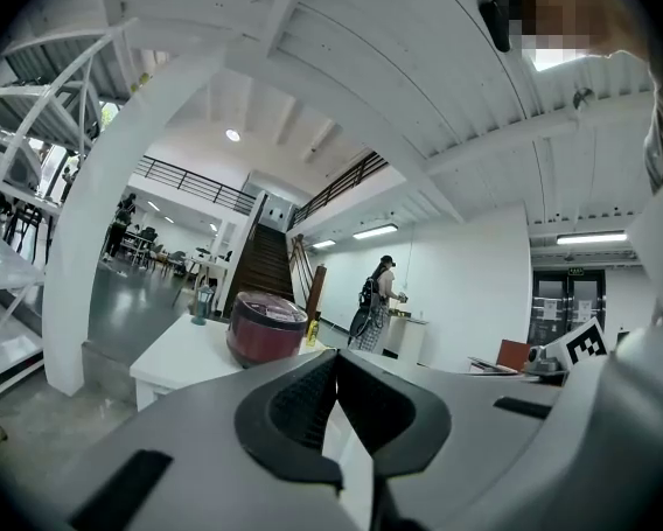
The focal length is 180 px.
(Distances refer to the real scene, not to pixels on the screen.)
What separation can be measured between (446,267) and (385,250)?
1.47 meters

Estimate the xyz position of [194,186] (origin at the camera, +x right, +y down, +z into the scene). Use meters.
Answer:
(-5.024, -2.896, 5.189)

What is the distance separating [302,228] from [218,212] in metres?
3.40

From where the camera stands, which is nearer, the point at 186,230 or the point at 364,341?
the point at 364,341

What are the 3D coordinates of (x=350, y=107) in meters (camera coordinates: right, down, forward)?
(0.180, -1.504, 1.340)

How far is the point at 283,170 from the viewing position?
270.46 inches

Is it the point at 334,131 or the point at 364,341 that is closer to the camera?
the point at 364,341

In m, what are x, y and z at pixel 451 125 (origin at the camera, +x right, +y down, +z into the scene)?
(1.192, -1.401, 1.273)

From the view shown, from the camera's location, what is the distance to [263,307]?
52.1cm

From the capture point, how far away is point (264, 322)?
0.48 metres

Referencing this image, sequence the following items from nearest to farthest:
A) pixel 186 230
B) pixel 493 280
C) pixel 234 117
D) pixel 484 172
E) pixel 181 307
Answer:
pixel 484 172 < pixel 493 280 < pixel 181 307 < pixel 234 117 < pixel 186 230

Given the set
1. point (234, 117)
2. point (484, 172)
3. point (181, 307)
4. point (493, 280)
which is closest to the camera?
point (484, 172)

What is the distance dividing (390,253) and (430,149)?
7.472 feet

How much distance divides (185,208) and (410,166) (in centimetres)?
721.6

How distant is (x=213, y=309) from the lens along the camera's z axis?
2.45 meters

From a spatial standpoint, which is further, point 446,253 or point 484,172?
point 446,253

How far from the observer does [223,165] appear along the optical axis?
18.665ft

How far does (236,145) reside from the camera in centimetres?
582.2

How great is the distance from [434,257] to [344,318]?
8.287 feet

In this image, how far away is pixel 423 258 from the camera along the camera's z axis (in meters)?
2.98

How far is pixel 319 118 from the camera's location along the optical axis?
5.02 meters

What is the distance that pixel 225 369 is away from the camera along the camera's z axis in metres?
0.47

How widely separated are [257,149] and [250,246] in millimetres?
6045
